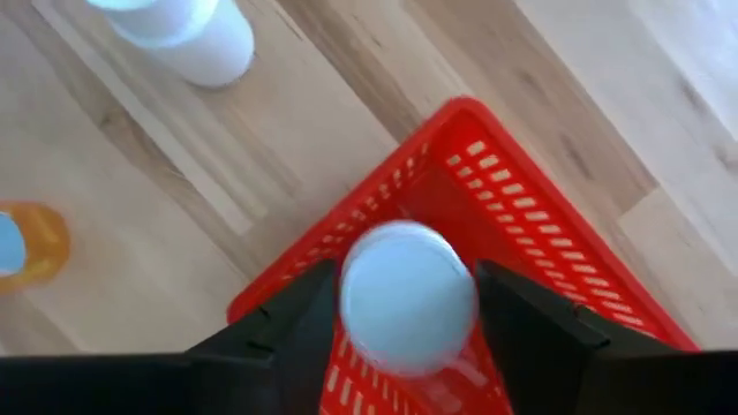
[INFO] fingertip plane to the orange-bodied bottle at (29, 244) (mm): 46
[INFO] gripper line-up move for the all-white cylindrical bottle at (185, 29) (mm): left 75 / up 68
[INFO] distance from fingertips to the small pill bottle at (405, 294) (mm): 12
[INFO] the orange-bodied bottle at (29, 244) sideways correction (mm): left 157
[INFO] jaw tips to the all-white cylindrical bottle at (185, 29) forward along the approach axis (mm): 42
